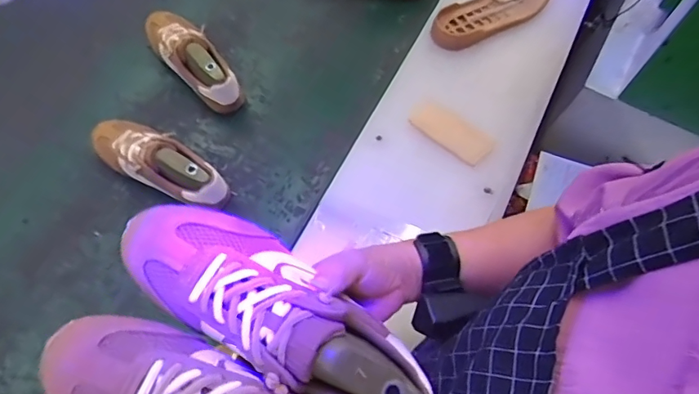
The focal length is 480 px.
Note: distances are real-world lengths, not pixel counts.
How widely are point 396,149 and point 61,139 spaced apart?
1.794 ft

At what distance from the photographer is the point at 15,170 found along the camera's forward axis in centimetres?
76.4

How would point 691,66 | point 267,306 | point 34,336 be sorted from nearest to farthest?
point 267,306, point 34,336, point 691,66

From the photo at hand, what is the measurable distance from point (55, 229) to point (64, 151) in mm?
138

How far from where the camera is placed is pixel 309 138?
0.819 m

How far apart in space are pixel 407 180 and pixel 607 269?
1.545 feet

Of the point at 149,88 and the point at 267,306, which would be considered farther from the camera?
the point at 149,88

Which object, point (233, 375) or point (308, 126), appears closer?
point (233, 375)

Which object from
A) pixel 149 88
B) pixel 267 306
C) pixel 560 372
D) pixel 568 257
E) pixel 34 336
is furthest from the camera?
pixel 149 88

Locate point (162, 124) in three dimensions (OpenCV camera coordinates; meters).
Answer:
(-0.324, -0.125, 0.838)

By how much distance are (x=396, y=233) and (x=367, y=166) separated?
121 mm

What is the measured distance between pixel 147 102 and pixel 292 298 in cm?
64.9

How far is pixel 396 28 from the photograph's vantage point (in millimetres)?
928

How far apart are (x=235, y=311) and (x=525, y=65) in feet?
2.500

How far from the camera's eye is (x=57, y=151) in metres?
0.786

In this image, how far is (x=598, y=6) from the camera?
1166 millimetres

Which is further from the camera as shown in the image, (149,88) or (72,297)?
(149,88)

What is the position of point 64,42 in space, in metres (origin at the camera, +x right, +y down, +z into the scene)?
(-0.463, -0.250, 0.785)

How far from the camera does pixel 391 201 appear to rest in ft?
2.323

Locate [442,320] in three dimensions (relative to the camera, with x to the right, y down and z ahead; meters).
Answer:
(0.075, 0.100, 0.388)

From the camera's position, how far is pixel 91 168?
790 mm

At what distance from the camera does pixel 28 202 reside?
75.4cm

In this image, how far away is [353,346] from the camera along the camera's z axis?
330mm
